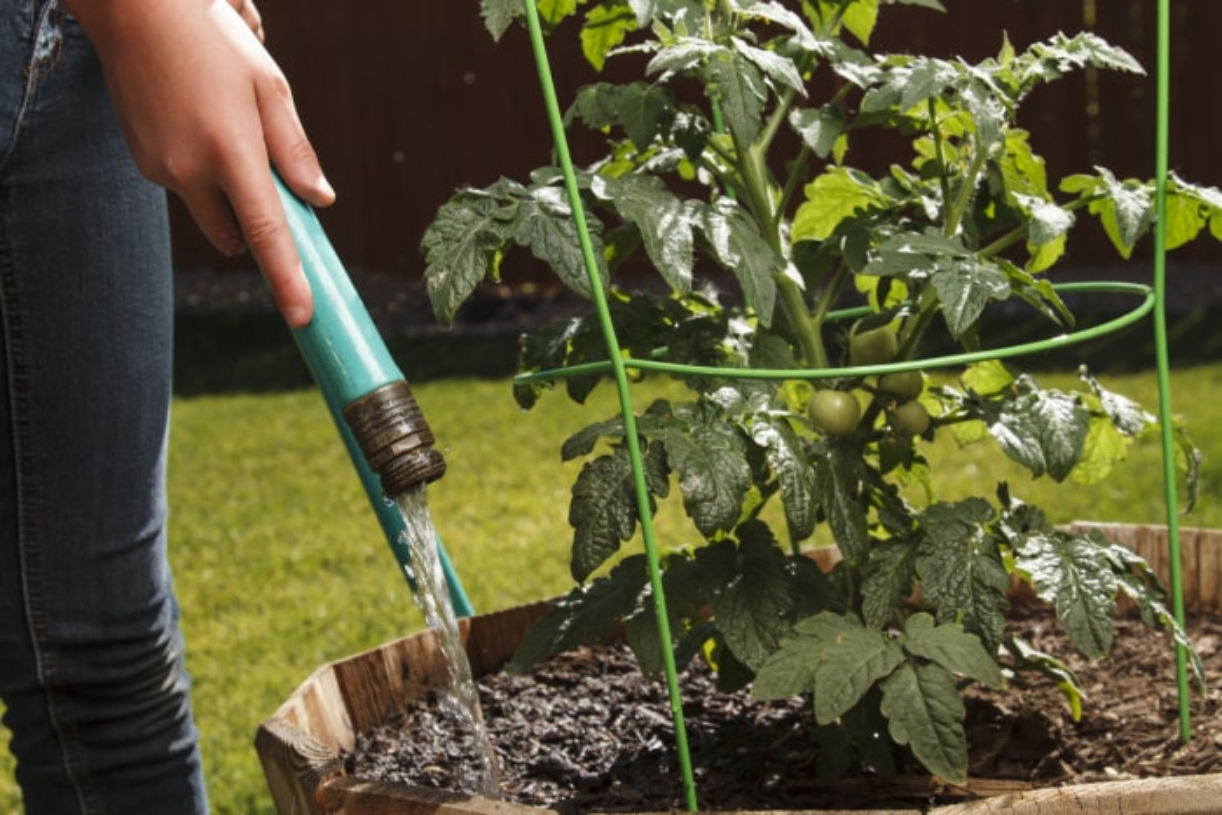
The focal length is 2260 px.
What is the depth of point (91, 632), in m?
1.351
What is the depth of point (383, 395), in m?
1.055
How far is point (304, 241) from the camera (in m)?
1.092
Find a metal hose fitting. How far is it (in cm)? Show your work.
Location: (395, 438)
Endpoints: (370, 391), (419, 484)
Apparent size = √((419 − 370)² + (484 − 391)²) = 105 px
Actual size ≈ 4.9 cm
Distance from the camera = focal length × actual size / apparent size = 2260 × 4.9 / 105 = 105.5 cm
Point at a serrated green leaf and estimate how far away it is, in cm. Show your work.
Location: (964, 568)
Endpoints: (945, 503), (988, 650)
Apparent size = √((988 − 945)² + (650 − 503)²) = 153 px
Actual size ≈ 8.2 cm
Distance from the camera = focal length × actual size / apparent size = 2260 × 8.2 / 153 = 121.1 cm
